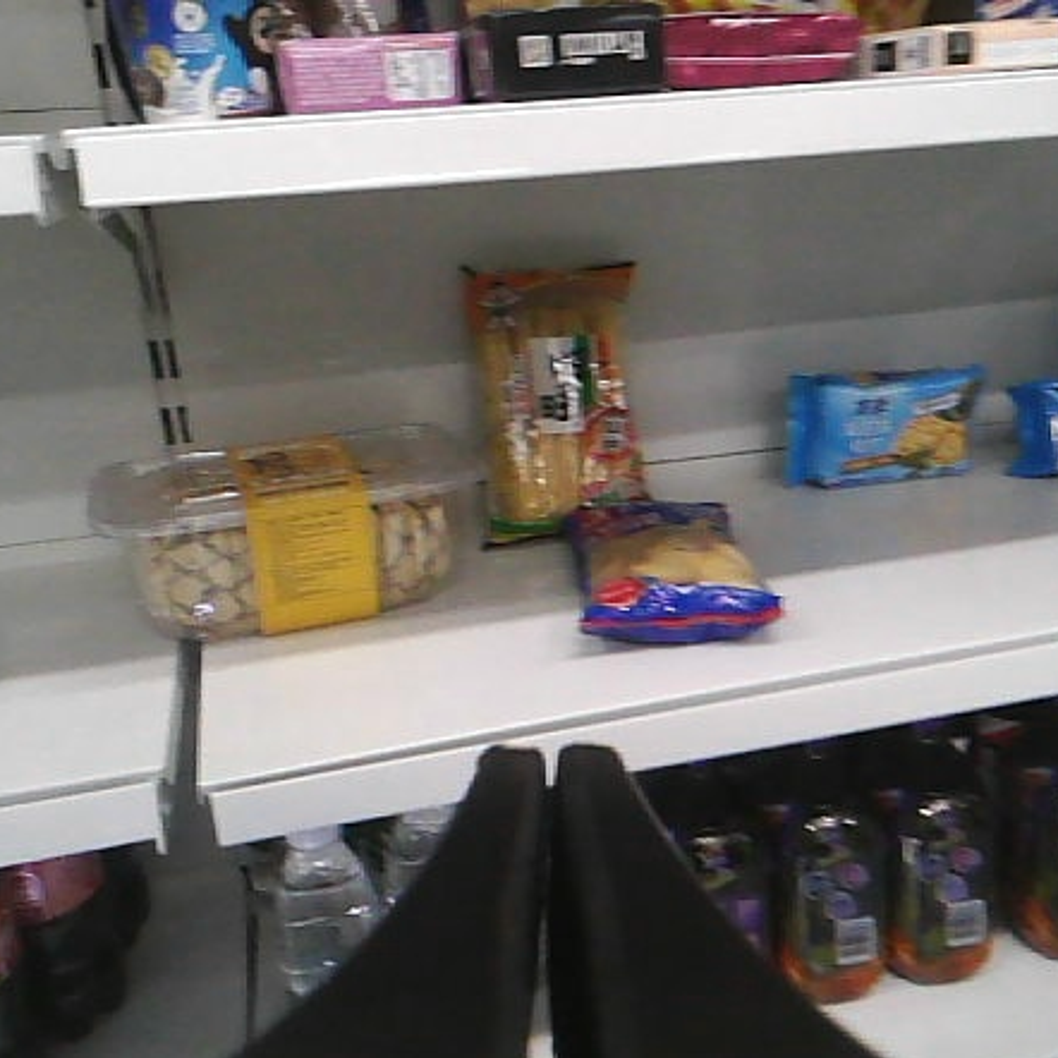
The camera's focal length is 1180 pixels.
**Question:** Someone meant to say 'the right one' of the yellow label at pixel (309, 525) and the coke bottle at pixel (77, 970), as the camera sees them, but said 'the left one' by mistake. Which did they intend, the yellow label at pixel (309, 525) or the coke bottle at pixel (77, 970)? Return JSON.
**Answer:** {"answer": "the yellow label"}

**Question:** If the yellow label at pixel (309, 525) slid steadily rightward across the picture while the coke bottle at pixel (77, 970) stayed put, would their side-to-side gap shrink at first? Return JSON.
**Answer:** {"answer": "no"}

